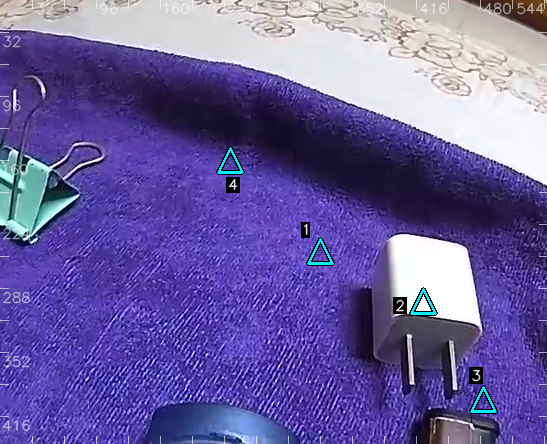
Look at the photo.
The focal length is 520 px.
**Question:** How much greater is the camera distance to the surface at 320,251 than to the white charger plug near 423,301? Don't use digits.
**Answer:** Forty-two millimetres

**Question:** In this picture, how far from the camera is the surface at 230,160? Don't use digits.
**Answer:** One hundred ninety-nine millimetres

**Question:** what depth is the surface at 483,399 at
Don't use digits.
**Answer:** One hundred thirty-nine millimetres

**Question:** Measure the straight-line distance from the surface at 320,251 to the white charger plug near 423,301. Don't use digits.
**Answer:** Forty-nine millimetres

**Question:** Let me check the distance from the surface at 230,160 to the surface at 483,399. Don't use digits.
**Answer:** One hundred twenty-three millimetres

